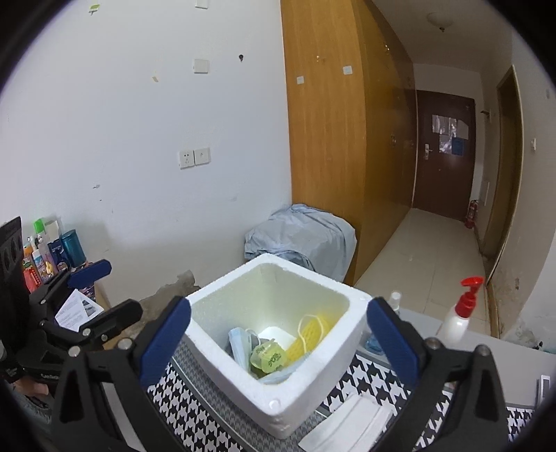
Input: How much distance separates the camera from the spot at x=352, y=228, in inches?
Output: 52.3 in
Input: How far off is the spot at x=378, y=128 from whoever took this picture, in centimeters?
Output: 121.6 cm
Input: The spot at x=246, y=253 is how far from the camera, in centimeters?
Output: 133.0 cm
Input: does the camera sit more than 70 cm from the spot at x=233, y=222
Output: Yes
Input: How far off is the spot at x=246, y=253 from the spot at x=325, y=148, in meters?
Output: 0.855 m
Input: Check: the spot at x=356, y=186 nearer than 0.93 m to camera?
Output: No
